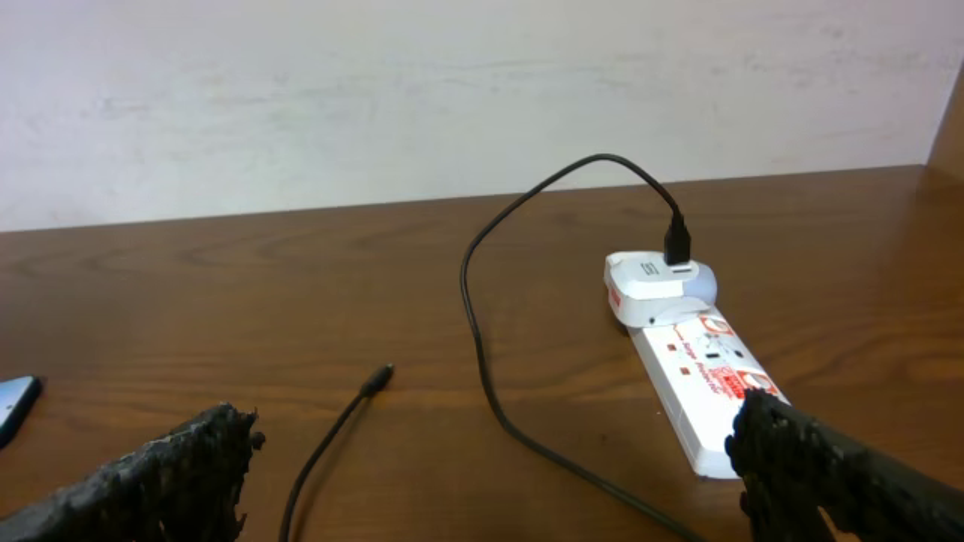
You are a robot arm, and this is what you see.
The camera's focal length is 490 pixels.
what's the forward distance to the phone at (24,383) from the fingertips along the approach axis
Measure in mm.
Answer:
217 millimetres
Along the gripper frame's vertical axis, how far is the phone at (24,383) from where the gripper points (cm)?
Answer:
15.5 centimetres down
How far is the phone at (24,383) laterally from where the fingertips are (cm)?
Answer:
33.6 centimetres to the left
